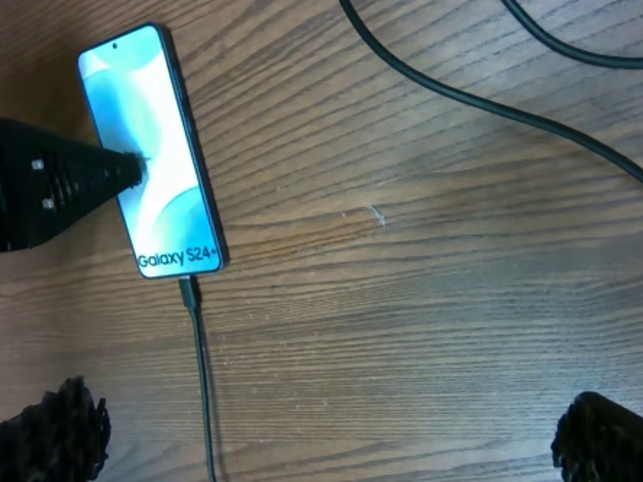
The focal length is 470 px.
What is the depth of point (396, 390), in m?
0.294
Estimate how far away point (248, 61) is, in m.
0.272
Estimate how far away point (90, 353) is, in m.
0.389
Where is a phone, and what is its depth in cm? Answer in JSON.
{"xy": [131, 68], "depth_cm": 29.2}
